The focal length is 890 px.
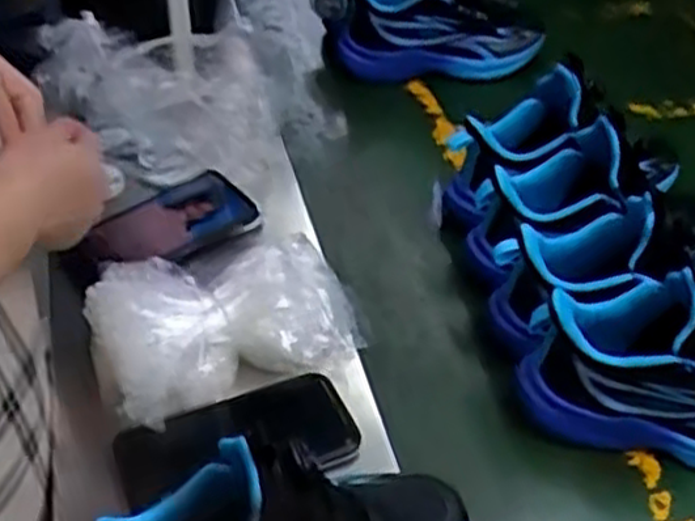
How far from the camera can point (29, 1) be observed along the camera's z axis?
1.403 m

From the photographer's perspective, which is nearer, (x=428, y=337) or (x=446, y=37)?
(x=428, y=337)

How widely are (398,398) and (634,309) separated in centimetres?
18.9

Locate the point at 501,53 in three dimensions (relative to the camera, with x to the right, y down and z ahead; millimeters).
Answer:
(181, -243, 1055)

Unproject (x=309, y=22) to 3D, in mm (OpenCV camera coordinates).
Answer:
(-50, -313, 1184)

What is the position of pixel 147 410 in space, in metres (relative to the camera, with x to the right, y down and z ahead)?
(-0.143, 0.107, 0.633)

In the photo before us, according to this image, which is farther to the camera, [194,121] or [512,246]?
[194,121]

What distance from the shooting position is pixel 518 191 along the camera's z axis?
778 millimetres

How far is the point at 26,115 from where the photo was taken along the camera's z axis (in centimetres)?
67.7

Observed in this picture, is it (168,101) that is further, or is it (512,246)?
(168,101)

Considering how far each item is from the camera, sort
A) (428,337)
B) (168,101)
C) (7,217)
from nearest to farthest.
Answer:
1. (7,217)
2. (428,337)
3. (168,101)

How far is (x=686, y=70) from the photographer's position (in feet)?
3.599

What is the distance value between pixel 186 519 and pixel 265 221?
1.241ft

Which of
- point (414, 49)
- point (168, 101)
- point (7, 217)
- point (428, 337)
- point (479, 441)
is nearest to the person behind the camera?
point (7, 217)

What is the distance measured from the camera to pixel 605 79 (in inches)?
42.81

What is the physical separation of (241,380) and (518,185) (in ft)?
0.964

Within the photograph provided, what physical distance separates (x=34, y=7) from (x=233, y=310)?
0.972 meters

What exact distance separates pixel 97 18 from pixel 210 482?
0.619 meters

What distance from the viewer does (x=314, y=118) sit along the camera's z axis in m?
1.018

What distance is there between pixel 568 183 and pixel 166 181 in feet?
1.232

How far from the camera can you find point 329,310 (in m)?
0.707

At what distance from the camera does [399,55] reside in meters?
1.036

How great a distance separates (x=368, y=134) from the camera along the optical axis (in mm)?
1070
